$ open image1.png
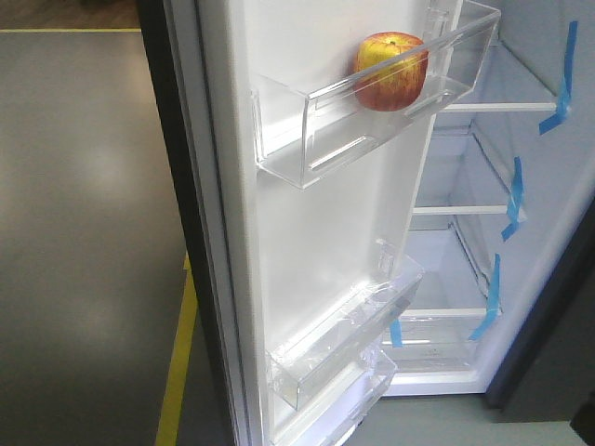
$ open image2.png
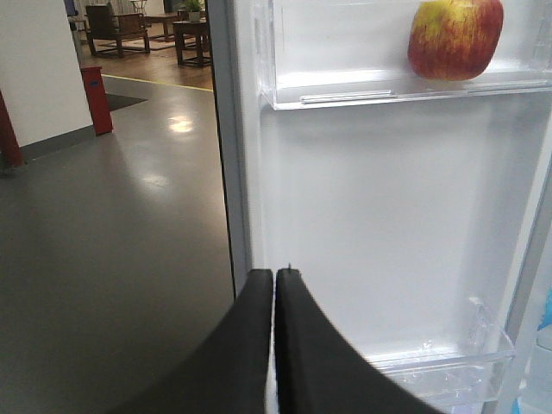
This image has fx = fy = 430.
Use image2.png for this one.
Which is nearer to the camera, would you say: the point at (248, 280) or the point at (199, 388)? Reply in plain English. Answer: The point at (199, 388) sits closer.
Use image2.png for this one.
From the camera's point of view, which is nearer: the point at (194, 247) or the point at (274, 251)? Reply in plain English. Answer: The point at (274, 251) is the nearer one.
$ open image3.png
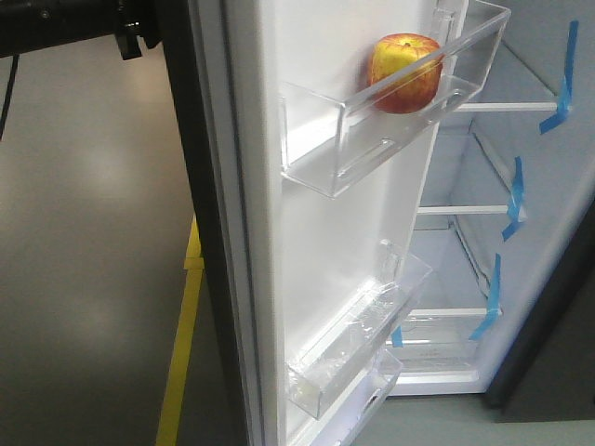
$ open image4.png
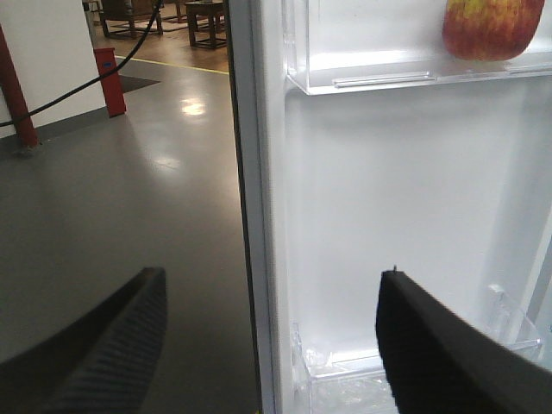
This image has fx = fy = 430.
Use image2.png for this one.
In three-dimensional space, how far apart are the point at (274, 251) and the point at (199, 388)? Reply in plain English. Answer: They're about 40.1 cm apart.
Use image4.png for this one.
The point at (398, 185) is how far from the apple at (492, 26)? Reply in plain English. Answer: Roughly 18.7 cm.
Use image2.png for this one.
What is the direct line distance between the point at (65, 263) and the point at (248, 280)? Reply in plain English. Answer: Somewhere around 219.9 cm.
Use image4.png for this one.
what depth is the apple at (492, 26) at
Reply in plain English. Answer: Looks like 32.1 cm.
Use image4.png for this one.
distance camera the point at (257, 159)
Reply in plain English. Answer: 41.8 cm.
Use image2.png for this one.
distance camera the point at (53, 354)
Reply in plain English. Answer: Around 152.9 cm.
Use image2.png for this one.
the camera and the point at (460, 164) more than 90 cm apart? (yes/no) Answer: no
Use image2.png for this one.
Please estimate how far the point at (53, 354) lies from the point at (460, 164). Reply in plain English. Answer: 157.0 cm or so.
